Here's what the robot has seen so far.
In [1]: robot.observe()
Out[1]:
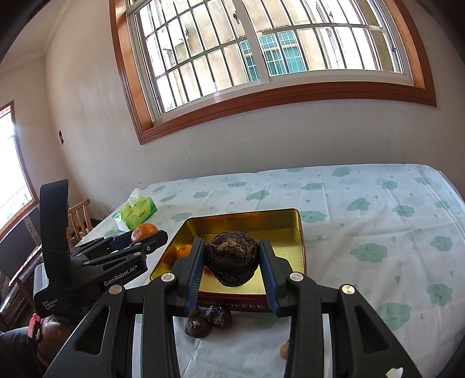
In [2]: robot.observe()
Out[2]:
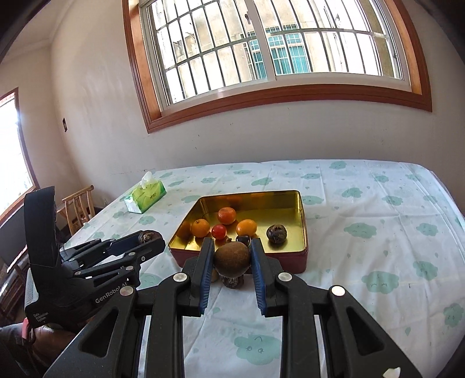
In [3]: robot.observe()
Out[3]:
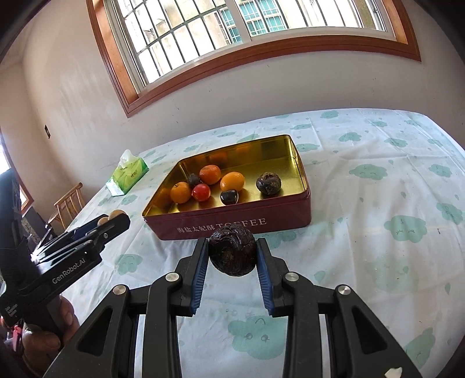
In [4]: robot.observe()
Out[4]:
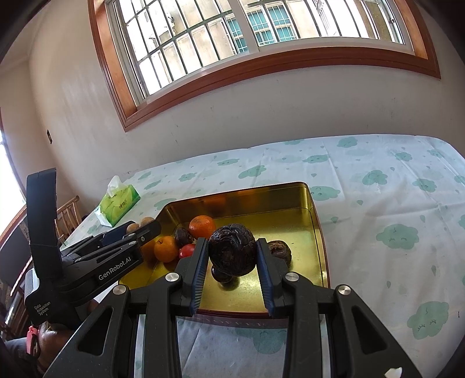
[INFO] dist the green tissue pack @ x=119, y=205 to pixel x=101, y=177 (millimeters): 1158
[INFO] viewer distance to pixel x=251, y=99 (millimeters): 563
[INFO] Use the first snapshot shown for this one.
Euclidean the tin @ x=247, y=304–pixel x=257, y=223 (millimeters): 177
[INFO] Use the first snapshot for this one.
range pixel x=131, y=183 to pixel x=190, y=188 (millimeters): 806
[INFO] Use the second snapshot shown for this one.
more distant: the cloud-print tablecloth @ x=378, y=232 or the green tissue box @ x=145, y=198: green tissue box
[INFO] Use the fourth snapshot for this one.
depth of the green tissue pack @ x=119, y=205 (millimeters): 431
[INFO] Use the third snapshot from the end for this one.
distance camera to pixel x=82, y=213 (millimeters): 1088
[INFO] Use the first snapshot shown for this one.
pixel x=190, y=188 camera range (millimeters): 684
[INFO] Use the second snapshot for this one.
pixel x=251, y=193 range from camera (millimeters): 401
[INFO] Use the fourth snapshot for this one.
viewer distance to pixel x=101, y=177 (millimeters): 1240
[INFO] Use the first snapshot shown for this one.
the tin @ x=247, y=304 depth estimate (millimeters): 201
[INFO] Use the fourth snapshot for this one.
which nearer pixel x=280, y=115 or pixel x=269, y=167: pixel x=269, y=167
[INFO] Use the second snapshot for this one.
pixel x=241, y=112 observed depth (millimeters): 729
